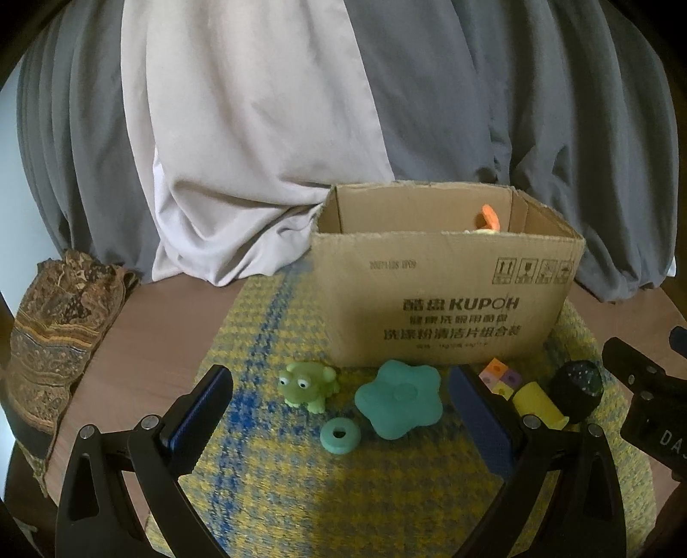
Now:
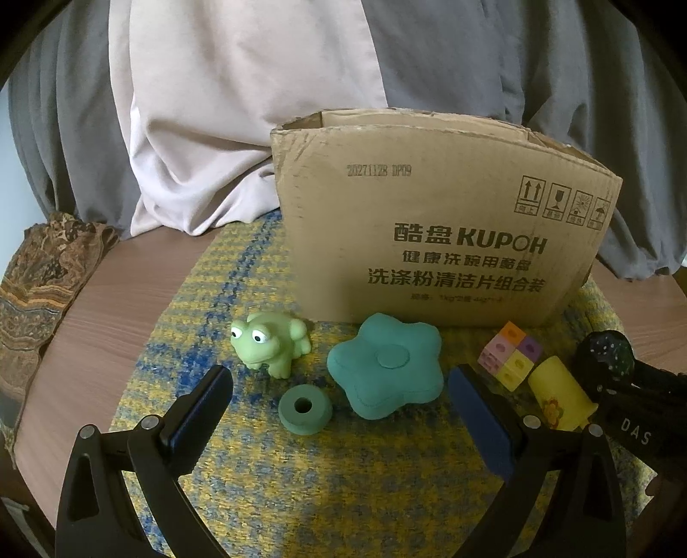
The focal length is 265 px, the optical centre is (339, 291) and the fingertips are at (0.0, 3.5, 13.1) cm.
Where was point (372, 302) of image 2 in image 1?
[386, 351]
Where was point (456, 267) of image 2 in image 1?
[449, 324]
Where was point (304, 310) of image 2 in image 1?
[332, 359]
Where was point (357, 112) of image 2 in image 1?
[367, 186]
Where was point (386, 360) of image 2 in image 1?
[399, 395]
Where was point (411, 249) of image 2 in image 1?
[416, 315]
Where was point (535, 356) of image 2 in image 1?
[515, 385]
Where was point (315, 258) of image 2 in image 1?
[344, 324]
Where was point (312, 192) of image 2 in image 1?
[343, 280]
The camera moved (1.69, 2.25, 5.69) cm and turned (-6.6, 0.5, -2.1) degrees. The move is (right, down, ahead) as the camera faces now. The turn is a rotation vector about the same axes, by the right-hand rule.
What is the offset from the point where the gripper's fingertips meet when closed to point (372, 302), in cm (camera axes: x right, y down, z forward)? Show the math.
Same point in image 1: (386, 351)
Lens distortion: too large to triangulate
Depth by eye ≈ 18.9 cm
Right of the camera = (x - centre x) × depth / focal length = (372 - 339) × 18.9 / 265 = 2.4 cm
Down from the camera = (y - centre y) × depth / focal length = (302 - 291) × 18.9 / 265 = 0.8 cm
Offset = (right, down, depth) - fingertips = (2.4, 0.8, 18.9) - (0.0, 3.5, 13.1) = (2.4, -2.7, 5.8) cm
Would the fingertips close on that exact spot? no
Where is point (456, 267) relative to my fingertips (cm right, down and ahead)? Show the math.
Same point in image 1: (449, 324)
Lens distortion: too large to triangulate
Depth by eye ≈ 15.5 cm
Right of the camera ≈ 7.4 cm
Down from the camera ≈ -1.5 cm
Offset = (right, down, depth) - fingertips = (7.4, -1.5, 15.5) - (0.0, 3.5, 13.1) = (7.4, -5.0, 2.4) cm
Would the fingertips close on that exact spot? no
